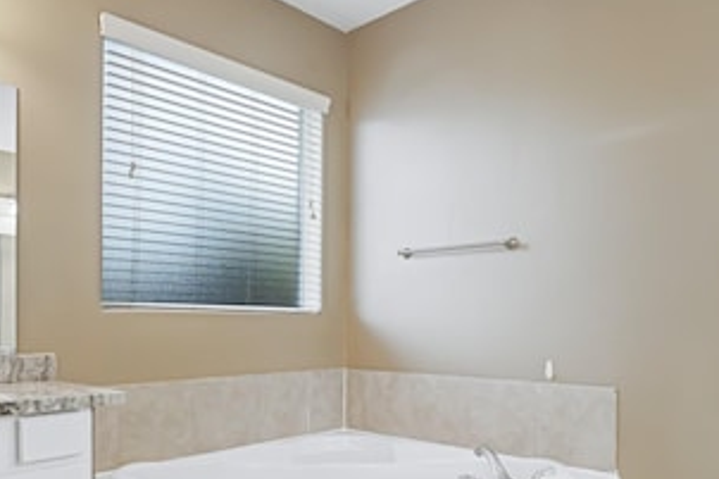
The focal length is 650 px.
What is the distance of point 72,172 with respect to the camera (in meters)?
2.52

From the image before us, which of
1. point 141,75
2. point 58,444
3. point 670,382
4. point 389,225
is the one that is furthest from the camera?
point 389,225

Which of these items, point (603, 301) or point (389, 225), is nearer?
point (603, 301)

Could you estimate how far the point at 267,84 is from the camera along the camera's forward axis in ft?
10.7

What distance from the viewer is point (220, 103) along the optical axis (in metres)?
3.14

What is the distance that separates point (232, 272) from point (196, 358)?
480mm

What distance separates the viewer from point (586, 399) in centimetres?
258

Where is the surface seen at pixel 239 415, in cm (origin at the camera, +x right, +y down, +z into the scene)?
(-56, 83, 293)

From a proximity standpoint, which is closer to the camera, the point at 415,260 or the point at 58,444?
the point at 58,444

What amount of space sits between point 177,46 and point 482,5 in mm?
1404

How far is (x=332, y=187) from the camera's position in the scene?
3.58m

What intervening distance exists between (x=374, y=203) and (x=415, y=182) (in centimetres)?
29

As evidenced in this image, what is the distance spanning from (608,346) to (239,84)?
80.4 inches

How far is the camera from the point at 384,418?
10.8 ft

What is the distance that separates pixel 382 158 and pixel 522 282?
1.08 meters

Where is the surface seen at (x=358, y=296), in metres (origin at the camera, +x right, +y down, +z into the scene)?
(-0.01, 0.32, 3.52)

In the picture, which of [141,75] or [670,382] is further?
[141,75]

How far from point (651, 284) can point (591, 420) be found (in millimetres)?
592

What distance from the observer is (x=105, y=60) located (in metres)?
2.72

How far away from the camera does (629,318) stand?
2.50m

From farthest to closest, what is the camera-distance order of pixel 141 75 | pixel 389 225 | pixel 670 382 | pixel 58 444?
pixel 389 225 → pixel 141 75 → pixel 670 382 → pixel 58 444

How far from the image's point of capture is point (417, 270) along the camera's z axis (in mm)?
3264

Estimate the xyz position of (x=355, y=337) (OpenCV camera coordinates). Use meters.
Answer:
(-0.02, 0.55, 3.50)
